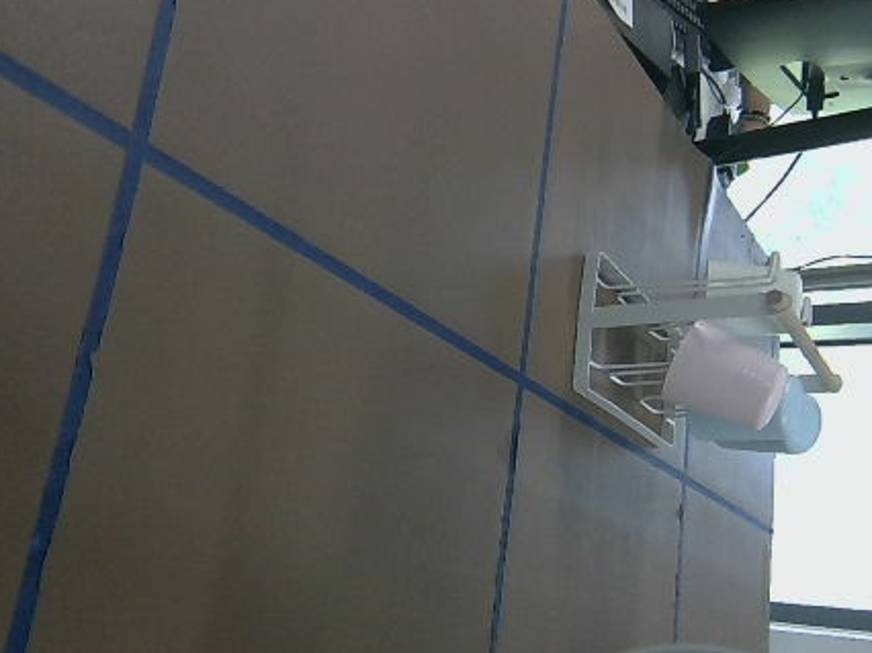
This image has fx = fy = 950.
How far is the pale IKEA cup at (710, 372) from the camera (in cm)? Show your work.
True span ~ 9.1 cm
Edge pixels: (673, 356), (778, 401)
Span in the image = sqrt((778 - 673)**2 + (401 - 356)**2) = 114 px
Distance = focal length * true span / span in the image = 950 * 9.1 / 114 = 75.8 cm
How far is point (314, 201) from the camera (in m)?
0.55
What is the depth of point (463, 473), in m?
0.67
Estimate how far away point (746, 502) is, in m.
1.27
